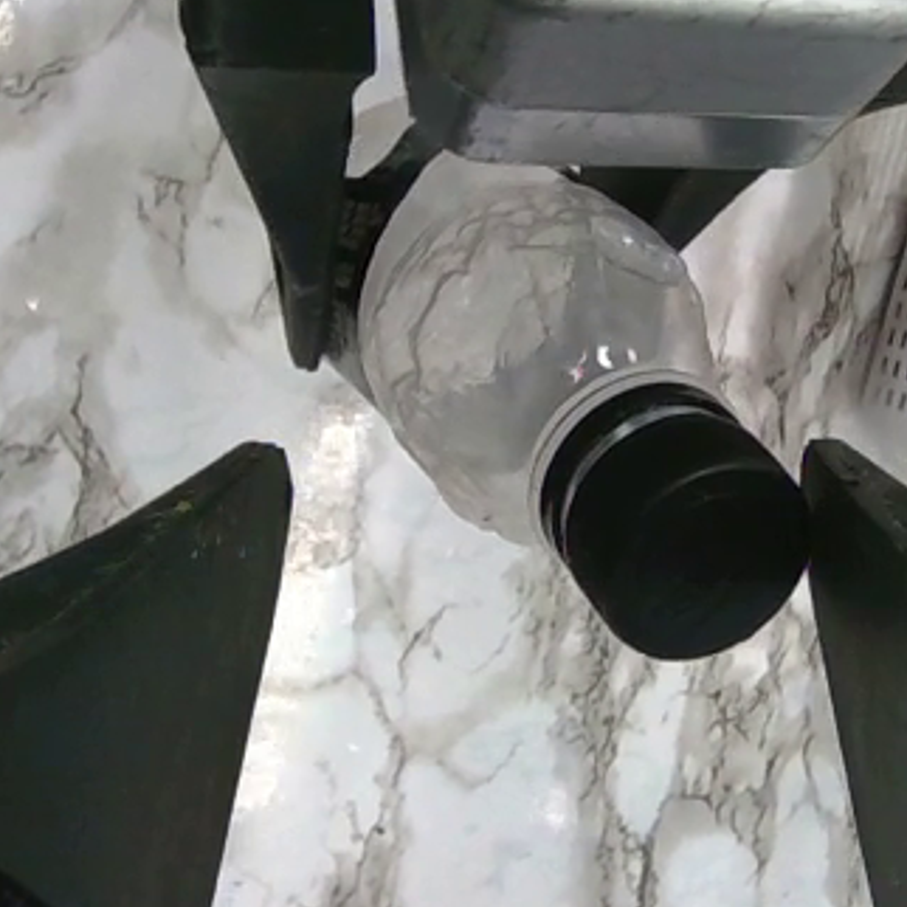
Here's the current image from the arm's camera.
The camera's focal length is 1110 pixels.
After rotating the image 360 degrees, does the black cap @ (674, 519) appear to the left of the bottle @ (536, 364)?
No
To wedge a folded napkin into the gap between the bottle @ (536, 364) and the black cap @ (674, 519), which side of the black cap @ (674, 519) should it go against, from the camera's view: right or left?
Left
Cutting away the image from the bottom up, is the bottle @ (536, 364) gone before the black cap @ (674, 519)?
No
Rotating the picture 90 degrees counterclockwise, which would sit farther left, the bottle @ (536, 364) or the black cap @ (674, 519)?
The bottle
